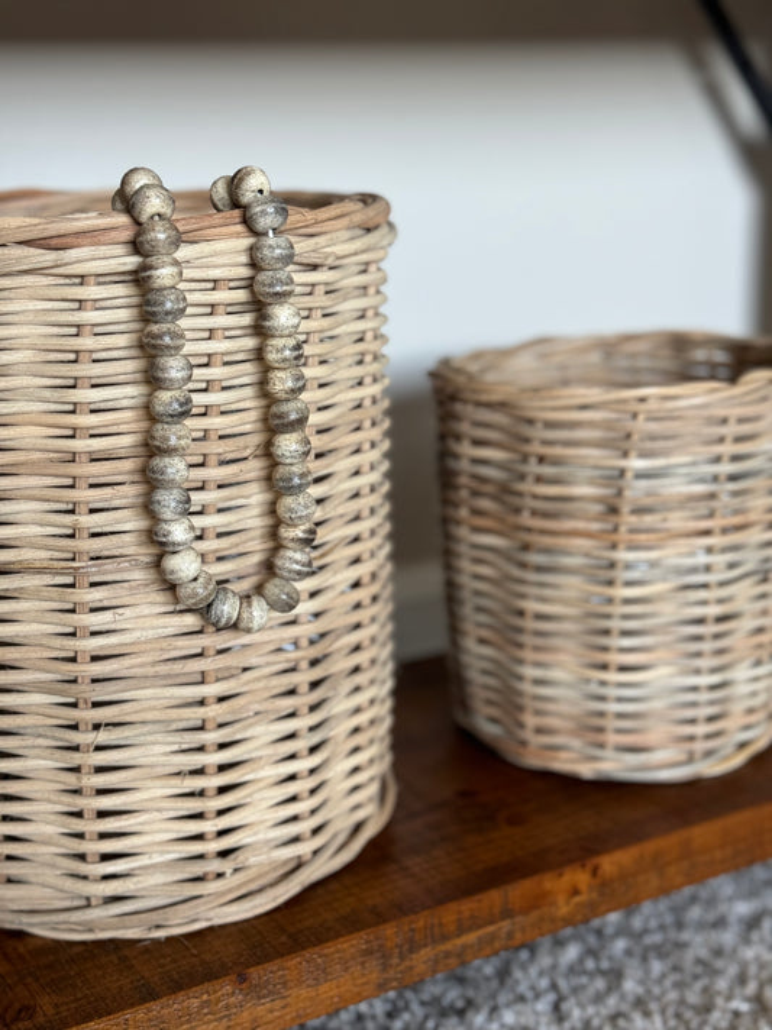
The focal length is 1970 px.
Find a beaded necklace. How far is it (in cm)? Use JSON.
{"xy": [178, 397], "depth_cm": 81.9}
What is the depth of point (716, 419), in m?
1.000
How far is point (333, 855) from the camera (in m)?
0.960
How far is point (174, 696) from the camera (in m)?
0.865
